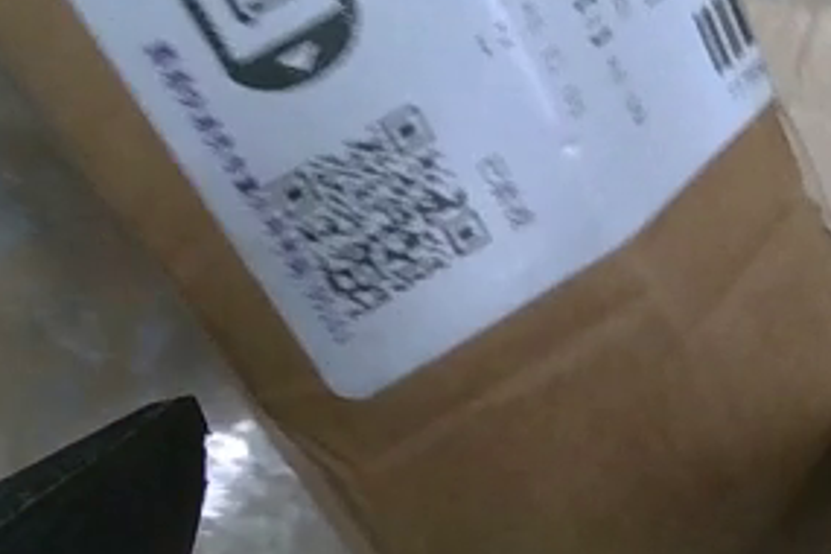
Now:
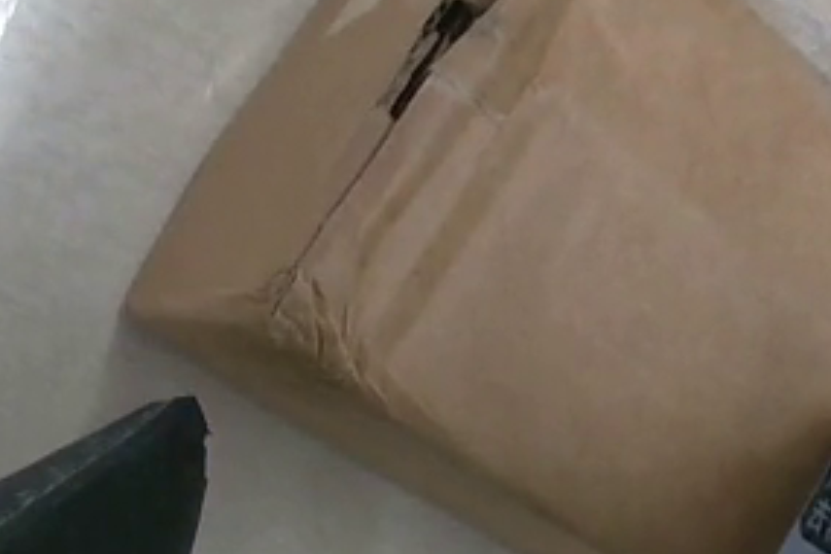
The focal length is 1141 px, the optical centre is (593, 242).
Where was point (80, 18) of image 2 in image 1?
out of view
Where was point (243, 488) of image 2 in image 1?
out of view
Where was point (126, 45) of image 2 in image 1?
out of view
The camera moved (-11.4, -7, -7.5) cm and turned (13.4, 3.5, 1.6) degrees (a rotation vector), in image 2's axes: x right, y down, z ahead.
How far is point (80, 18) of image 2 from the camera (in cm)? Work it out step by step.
Same point in image 1: out of view, so can't triangulate
Depth ≈ 17.5 cm
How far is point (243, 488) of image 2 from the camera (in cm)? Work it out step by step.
Same point in image 1: out of view, so can't triangulate
Depth ≈ 18.4 cm
